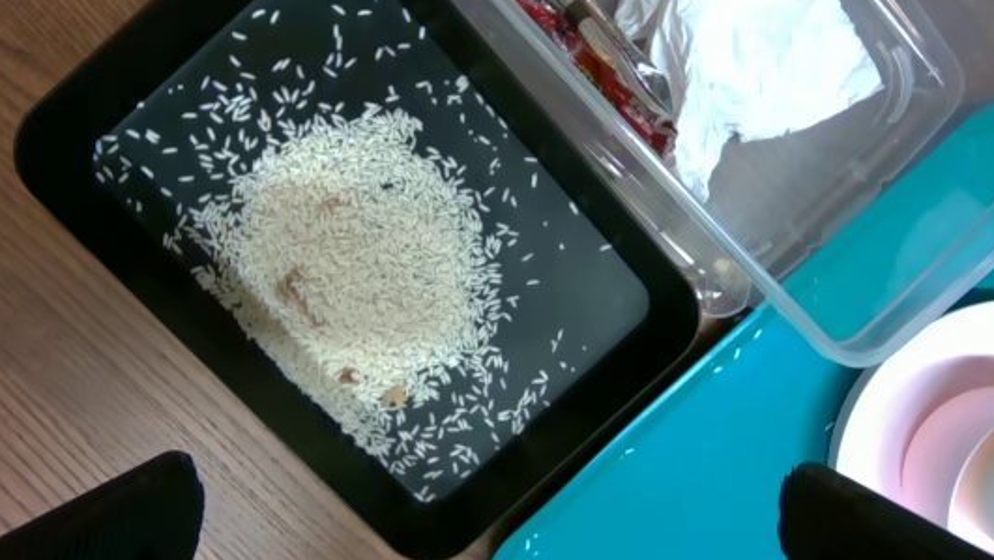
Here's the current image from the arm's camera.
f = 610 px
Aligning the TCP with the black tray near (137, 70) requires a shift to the left.
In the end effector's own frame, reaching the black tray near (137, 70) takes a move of 0.164 m to the left, 0.033 m up and 0.218 m forward.
